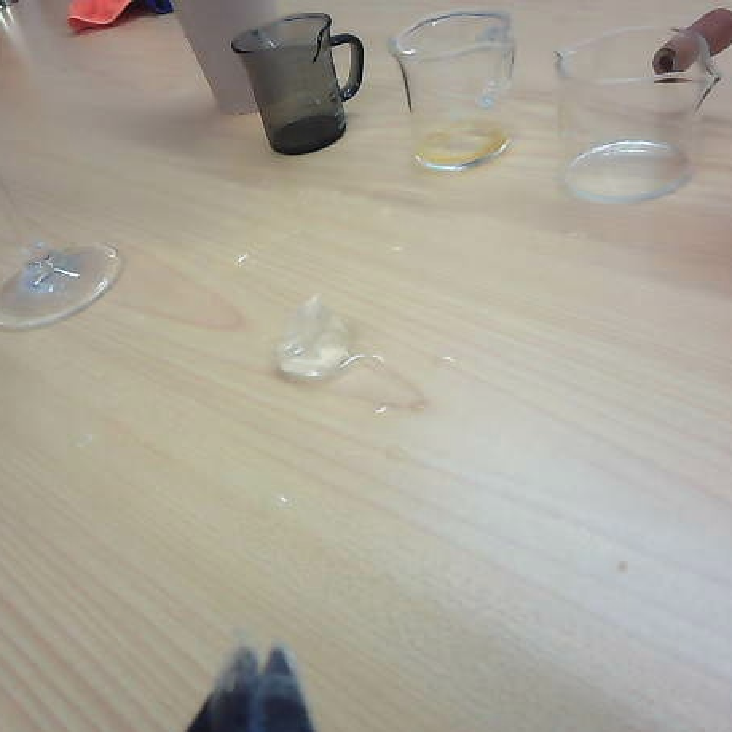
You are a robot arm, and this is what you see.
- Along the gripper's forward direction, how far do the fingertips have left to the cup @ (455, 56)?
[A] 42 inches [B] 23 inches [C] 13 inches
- C
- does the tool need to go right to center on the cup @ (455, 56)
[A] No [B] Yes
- B
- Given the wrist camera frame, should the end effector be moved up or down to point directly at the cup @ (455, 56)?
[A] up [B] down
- A
